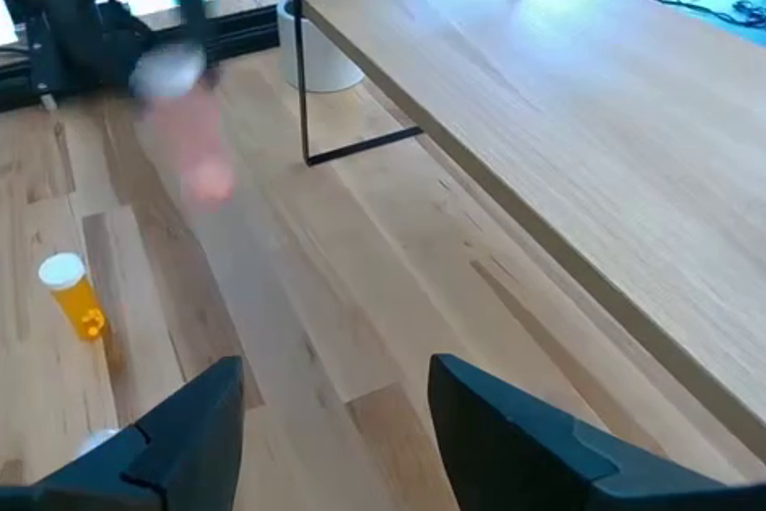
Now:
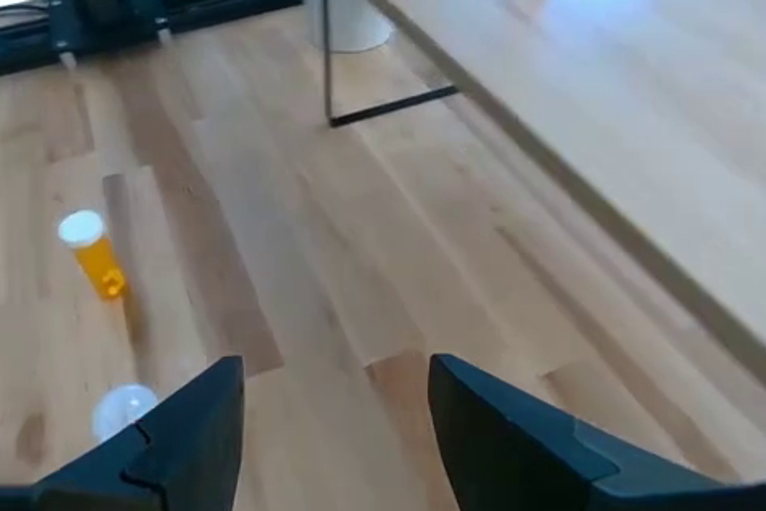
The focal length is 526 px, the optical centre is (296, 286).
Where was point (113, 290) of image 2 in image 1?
[93, 331]
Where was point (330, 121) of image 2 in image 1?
[308, 160]
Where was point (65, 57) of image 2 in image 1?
[46, 99]
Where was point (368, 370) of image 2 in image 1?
[348, 406]
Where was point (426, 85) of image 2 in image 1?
[400, 123]
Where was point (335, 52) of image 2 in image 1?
[310, 92]
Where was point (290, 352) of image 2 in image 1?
[271, 390]
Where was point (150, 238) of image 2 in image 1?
[131, 277]
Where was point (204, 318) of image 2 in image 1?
[185, 357]
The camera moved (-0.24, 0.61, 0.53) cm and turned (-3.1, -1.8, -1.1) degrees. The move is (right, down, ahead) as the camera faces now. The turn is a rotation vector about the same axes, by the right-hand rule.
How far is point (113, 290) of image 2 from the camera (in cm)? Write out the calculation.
Same point in image 1: (93, 331)
Lens distortion: small
With the camera's turn undone = (93, 331) rotated by (3.1, 1.8, 1.1) degrees = (112, 298)
Parallax in y = 298 - 290 = 8 px, too small to triangulate
Estimated depth ≈ 36.0 cm
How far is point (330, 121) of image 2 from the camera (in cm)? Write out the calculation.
Same point in image 1: (308, 160)
Lens distortion: small
With the camera's turn undone = (308, 160) rotated by (3.1, 1.8, 1.1) degrees = (328, 130)
Parallax in y = 130 - 121 = 9 px, too small to triangulate
Estimated depth ≈ 46.5 cm
